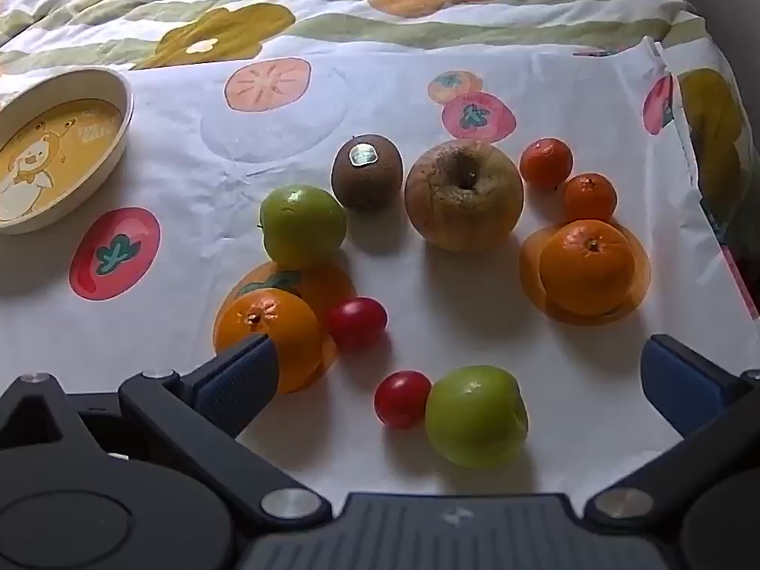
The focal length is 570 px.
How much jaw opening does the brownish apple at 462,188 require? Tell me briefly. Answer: Around 0.072m across.
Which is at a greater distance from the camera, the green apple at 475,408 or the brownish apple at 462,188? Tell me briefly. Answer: The brownish apple, by depth.
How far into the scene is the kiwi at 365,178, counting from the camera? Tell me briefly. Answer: 0.373m.
